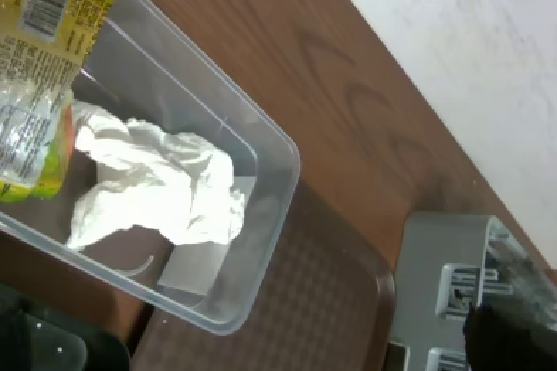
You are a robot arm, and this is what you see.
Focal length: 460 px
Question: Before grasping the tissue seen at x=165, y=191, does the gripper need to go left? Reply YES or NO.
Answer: YES.

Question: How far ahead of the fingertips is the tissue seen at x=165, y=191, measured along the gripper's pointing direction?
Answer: Approx. 7.0 inches.

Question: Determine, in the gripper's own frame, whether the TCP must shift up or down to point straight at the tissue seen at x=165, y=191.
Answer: Down.

